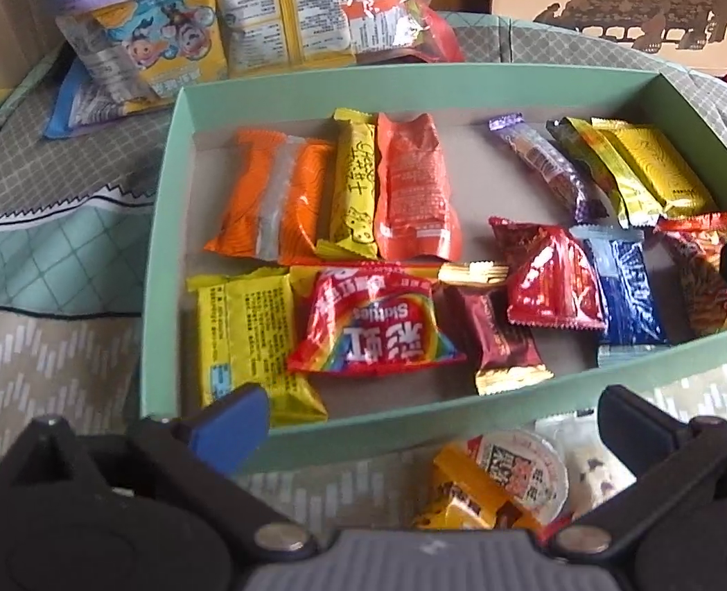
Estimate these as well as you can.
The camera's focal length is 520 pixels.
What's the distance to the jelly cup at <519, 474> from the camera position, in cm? 21.1 cm
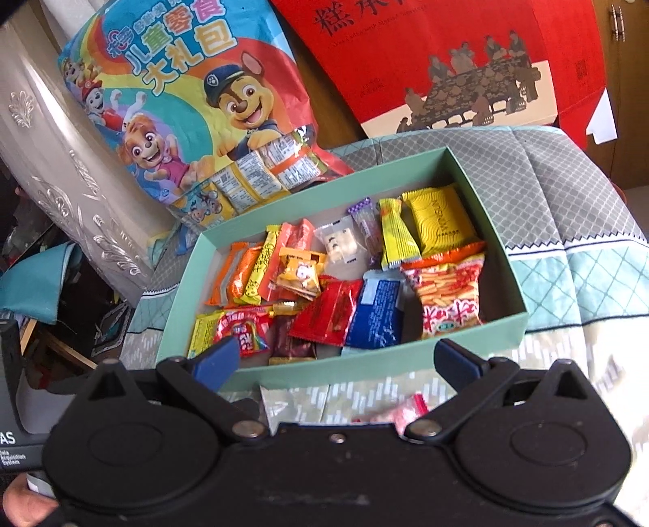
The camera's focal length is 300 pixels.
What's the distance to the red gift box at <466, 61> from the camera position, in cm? 34.4 cm
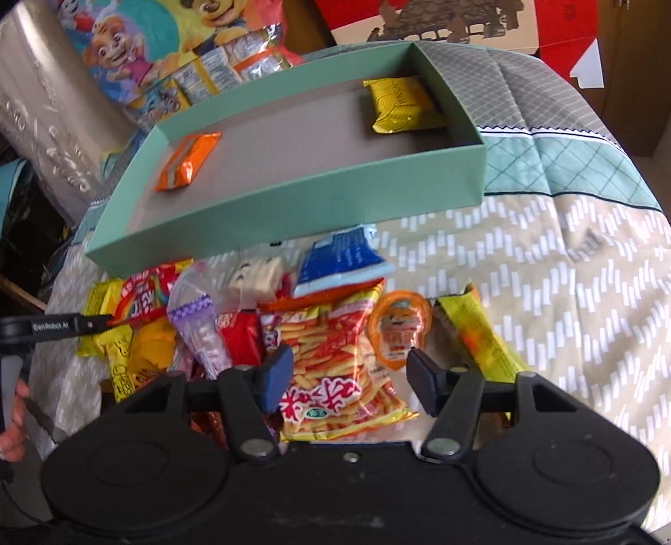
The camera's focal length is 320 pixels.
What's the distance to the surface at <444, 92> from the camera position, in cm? 23.9 cm
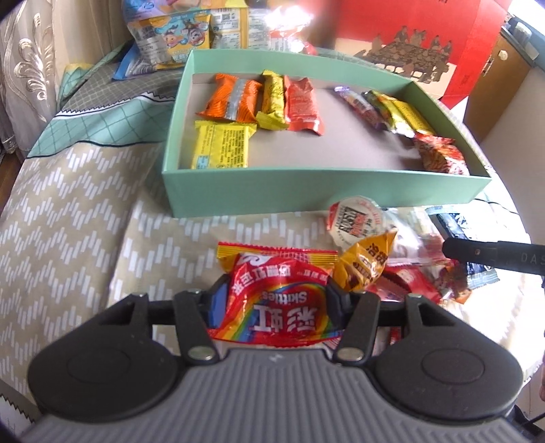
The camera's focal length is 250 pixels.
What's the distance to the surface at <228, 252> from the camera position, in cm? 15.5 cm
